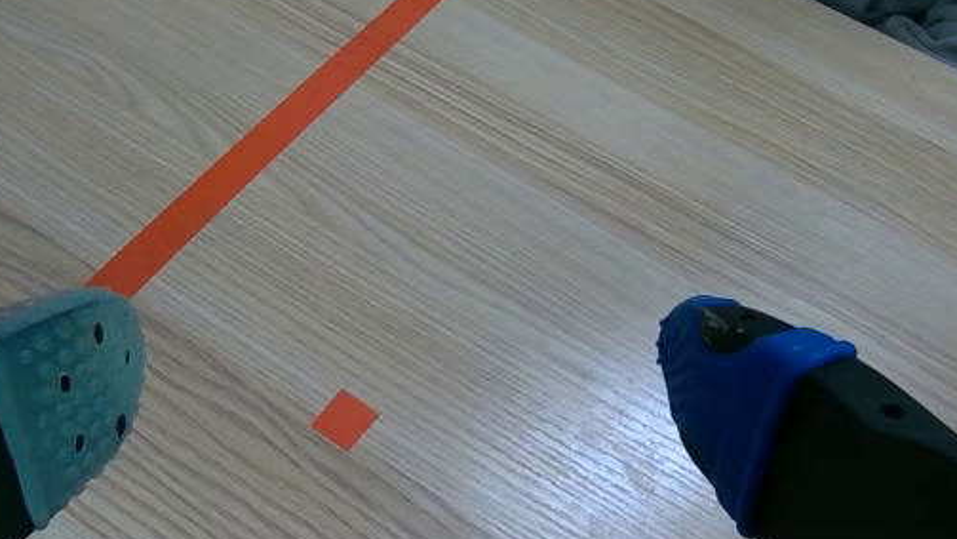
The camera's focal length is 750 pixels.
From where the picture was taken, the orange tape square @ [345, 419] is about 0.304 m away.
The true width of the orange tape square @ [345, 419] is 0.019 m.
